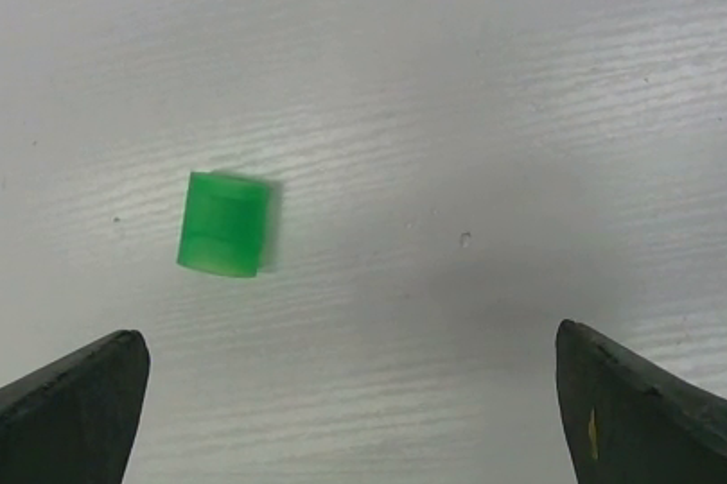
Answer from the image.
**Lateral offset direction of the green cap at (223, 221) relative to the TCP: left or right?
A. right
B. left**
B

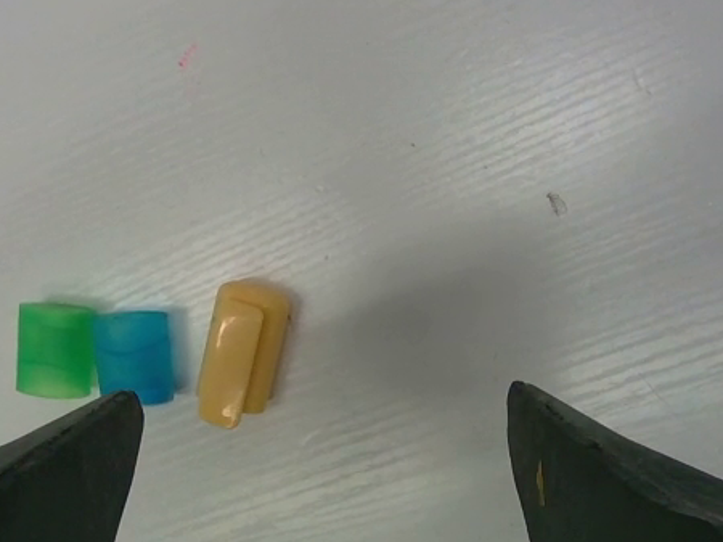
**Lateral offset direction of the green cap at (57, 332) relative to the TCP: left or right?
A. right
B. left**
B

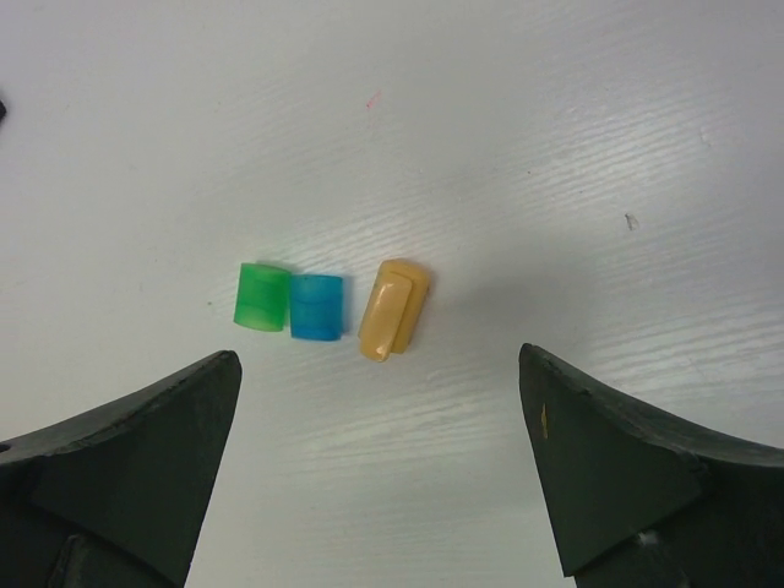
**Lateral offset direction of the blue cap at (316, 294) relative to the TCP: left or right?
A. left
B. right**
A

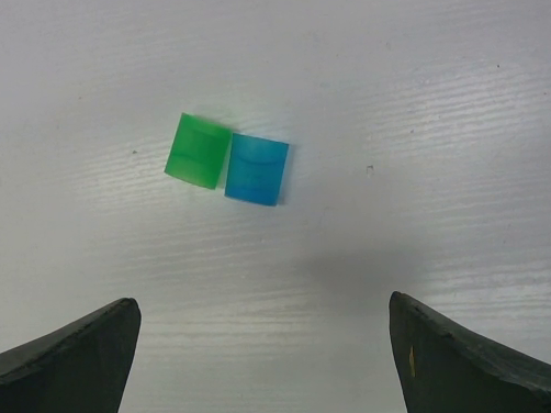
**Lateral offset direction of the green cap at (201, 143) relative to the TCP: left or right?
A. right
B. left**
B

